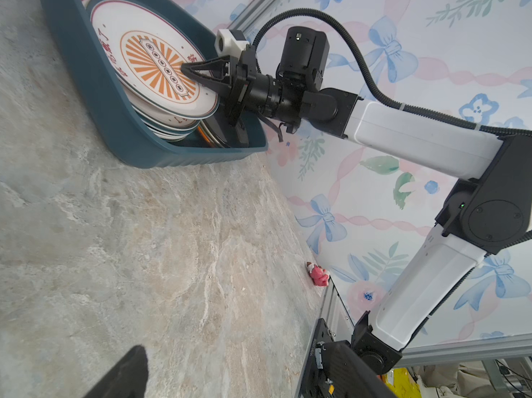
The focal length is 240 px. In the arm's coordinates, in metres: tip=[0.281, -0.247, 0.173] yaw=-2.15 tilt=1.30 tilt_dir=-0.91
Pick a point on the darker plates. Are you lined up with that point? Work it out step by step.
Darker plates: pixel (213, 135)
Where the gripper would land if lowered vertically: (73, 387)
Error right in the picture ≈ 0.070 m
Error up in the picture ≈ 0.341 m
Picture right, in the arm's axes = (cos(yaw), sin(yaw)) = (cos(-2.15), sin(-2.15)) = (-0.547, -0.837)
Picture up, in the arm's axes = (-sin(yaw), cos(yaw)) = (0.837, -0.547)
Move = error right × picture right + error up × picture up = 0.070 × (-0.547, -0.837) + 0.341 × (0.837, -0.547) = (0.247, -0.245) m
New position = tip + move = (0.281, -0.247) + (0.247, -0.245) = (0.528, -0.492) m
Distance to move = √(0.247² + (-0.245)²) = 0.348 m
Lined up (within 0.02 m)? 0.348 ≥ 0.02, so no
